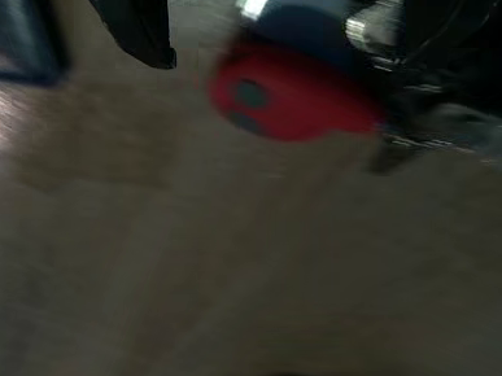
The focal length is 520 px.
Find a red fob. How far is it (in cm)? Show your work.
Location: (292, 94)
Opposite edges: (216, 68), (370, 131)
Size in the image = √((370 − 216)² + (131 − 68)²) = 166 px
Actual size ≈ 5.1 cm
Depth = focal length × actual size ÷ size in the image = 520 × 5.1 ÷ 166 = 16.0 cm
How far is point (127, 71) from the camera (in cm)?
18.0
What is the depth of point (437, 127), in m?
0.155
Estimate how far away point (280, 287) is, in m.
0.266
